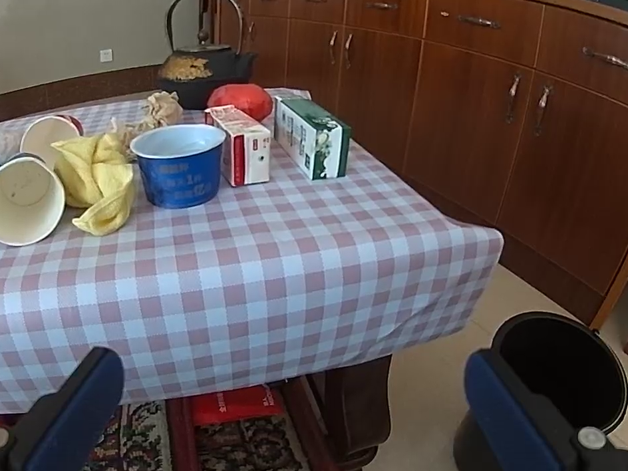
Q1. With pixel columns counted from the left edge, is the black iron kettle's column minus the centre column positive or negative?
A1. negative

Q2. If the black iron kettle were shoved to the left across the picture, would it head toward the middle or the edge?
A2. the edge

